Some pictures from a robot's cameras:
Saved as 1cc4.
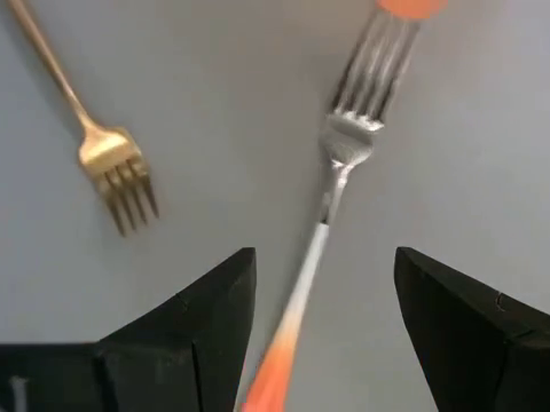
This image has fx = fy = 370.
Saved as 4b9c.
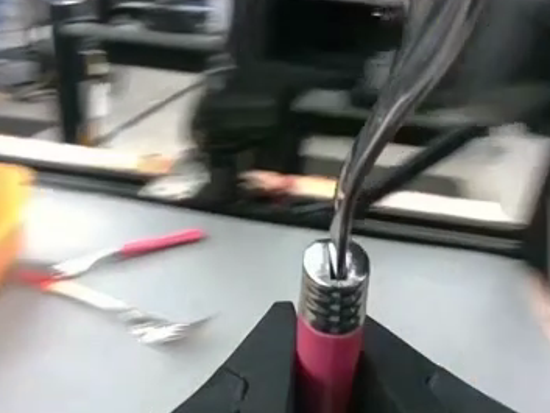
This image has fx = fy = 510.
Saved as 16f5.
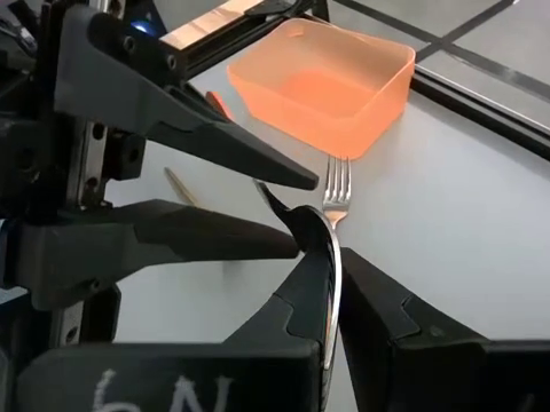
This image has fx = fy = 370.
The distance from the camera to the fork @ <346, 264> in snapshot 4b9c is 0.08 metres.
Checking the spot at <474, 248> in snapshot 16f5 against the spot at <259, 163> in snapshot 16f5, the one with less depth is the spot at <259, 163> in snapshot 16f5.
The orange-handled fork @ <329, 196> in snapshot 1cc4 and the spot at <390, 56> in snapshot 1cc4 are 0.08 metres apart.
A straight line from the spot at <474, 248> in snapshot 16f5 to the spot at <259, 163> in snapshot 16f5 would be 0.26 metres long.
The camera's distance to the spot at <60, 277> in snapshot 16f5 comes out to 0.12 metres.
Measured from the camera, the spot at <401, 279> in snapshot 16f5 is 0.30 metres away.
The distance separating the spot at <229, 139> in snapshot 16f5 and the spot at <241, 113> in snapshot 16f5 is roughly 0.38 metres.
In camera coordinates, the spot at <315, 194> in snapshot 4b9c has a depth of 0.64 metres.
